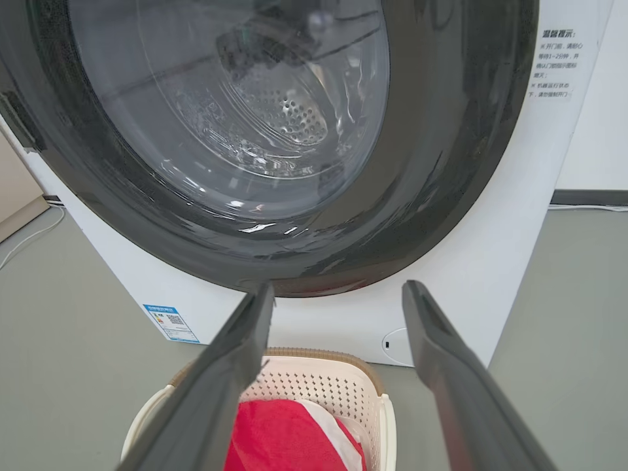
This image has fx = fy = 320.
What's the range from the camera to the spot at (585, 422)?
Around 0.424 m.

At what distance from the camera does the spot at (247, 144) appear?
Around 0.372 m.

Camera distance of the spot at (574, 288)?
Around 0.583 m.

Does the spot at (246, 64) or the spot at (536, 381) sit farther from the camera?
The spot at (536, 381).

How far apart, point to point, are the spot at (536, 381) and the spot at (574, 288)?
Around 0.225 m.

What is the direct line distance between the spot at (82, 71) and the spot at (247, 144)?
Around 0.174 m.

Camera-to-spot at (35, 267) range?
Around 0.996 m.

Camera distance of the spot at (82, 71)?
Around 0.325 m.

